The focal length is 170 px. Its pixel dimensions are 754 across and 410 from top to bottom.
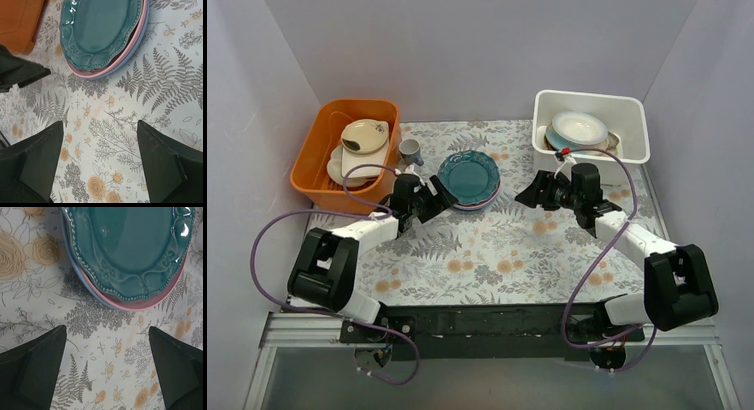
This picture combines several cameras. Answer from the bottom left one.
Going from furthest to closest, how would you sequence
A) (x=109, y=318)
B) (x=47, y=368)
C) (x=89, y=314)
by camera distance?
(x=109, y=318) > (x=89, y=314) > (x=47, y=368)

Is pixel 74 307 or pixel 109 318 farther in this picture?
pixel 109 318

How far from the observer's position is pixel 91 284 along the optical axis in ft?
0.55

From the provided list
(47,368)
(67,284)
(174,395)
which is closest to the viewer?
(174,395)

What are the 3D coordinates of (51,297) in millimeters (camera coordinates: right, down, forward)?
(-52, -12, 177)

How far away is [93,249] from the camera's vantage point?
16.0cm

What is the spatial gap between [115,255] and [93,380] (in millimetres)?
171

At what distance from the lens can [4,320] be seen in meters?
0.15

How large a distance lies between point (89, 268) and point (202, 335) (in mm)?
461

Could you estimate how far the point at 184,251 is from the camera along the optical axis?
0.790 ft

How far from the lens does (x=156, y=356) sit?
0.12m

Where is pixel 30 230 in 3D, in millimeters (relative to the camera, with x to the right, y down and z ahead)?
(-65, -71, 154)

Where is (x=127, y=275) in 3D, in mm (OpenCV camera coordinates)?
(32, -40, 201)

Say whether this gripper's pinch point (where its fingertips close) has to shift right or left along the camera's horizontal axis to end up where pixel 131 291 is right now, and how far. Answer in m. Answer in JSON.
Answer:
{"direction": "right", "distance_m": 0.031}

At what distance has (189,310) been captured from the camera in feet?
1.27

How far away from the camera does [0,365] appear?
0.209ft

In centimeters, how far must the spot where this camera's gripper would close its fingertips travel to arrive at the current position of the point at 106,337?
8.9

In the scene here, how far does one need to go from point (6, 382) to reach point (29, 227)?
0.14 metres

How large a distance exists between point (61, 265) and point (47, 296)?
36mm

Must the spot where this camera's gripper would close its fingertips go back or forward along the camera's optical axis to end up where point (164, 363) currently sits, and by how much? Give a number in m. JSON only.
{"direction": "back", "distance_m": 0.045}

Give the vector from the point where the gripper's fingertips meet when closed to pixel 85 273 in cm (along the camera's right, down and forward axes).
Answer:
(-2.0, -5.2, 1.1)

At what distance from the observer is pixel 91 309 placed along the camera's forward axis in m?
0.21

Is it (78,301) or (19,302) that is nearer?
(19,302)

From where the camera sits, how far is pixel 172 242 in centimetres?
23.6

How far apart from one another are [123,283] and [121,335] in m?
0.09

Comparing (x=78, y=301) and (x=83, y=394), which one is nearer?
(x=78, y=301)

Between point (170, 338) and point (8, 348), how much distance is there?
144 millimetres
